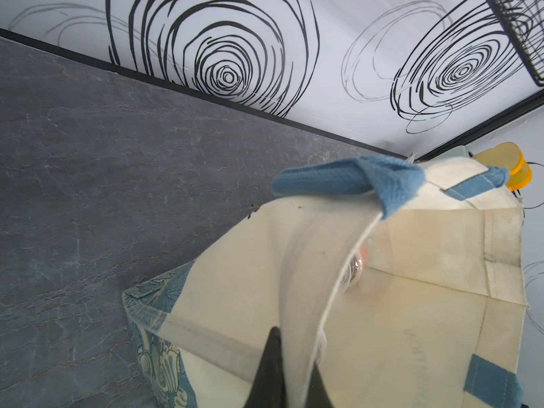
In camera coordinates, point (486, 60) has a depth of 462 mm.
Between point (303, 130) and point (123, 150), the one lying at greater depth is point (303, 130).
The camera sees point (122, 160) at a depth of 282 mm.
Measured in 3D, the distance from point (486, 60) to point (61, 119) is 742 mm.
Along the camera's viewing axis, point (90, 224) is 244 mm out.
